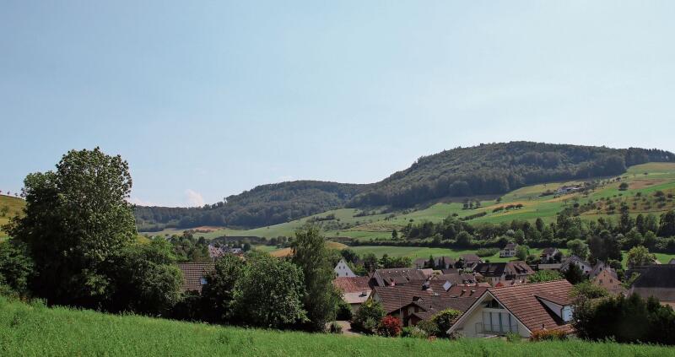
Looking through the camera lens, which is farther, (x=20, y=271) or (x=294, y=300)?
(x=294, y=300)

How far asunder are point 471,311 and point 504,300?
1956mm

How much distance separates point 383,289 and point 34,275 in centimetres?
3205

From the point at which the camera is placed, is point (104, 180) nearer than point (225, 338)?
No

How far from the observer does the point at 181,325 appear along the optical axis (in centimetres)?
2041

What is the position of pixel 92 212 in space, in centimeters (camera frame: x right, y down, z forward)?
(-1439, 198, 2947)

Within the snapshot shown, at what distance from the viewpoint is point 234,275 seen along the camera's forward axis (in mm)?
33156

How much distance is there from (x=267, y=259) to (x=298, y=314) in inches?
159

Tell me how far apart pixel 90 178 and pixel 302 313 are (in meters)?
15.3

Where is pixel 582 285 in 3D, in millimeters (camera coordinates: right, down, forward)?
(14428, 6308, 29547)

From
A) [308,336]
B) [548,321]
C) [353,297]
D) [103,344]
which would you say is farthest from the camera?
[353,297]

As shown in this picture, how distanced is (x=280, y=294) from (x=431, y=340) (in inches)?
484

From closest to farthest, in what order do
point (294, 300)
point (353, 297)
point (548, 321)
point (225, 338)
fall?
point (225, 338) → point (548, 321) → point (294, 300) → point (353, 297)

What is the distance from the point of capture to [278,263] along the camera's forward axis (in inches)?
1253

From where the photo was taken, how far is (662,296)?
136ft

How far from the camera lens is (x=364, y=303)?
41.7 metres

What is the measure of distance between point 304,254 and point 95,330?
20.3 metres

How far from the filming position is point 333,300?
34000 mm

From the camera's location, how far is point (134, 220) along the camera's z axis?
109 feet

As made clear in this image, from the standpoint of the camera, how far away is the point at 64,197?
94.4 feet

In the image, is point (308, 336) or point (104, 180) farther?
point (104, 180)

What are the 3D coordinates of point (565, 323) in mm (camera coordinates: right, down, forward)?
(12049, 7662, 26500)

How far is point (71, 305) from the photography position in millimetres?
28500
